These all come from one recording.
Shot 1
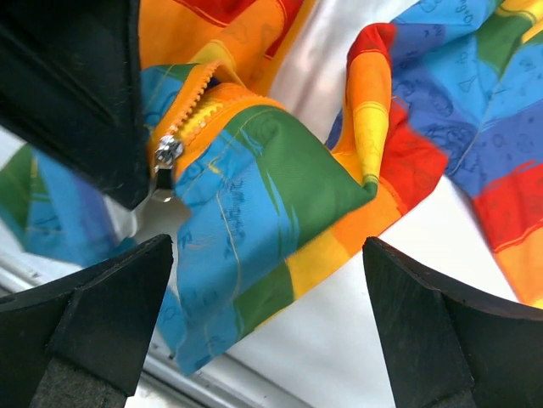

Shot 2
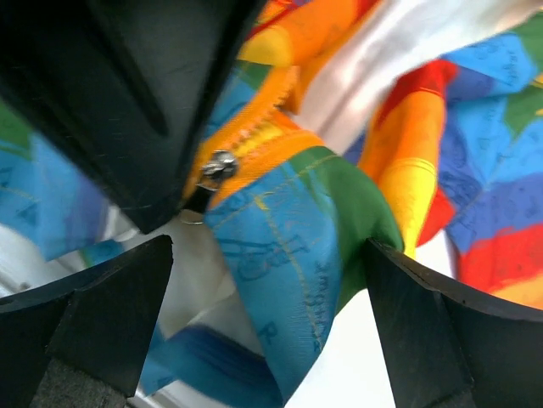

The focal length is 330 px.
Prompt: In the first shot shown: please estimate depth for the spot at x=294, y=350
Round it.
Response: 26 centimeters.

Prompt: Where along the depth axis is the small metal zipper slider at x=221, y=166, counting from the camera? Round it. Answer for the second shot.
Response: 11 centimeters.

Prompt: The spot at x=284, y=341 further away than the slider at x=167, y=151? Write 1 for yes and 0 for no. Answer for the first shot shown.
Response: 1

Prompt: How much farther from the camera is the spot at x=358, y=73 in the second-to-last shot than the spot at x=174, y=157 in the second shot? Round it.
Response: 12 centimeters.

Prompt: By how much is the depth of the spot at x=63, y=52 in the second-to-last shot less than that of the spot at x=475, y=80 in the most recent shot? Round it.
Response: 14 centimeters.

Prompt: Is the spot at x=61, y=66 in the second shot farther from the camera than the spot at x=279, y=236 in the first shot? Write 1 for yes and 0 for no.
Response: 0

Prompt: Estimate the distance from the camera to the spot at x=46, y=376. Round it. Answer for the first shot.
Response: 7 centimeters.

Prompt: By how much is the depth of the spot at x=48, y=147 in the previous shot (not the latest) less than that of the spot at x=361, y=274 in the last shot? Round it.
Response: 2 centimeters.

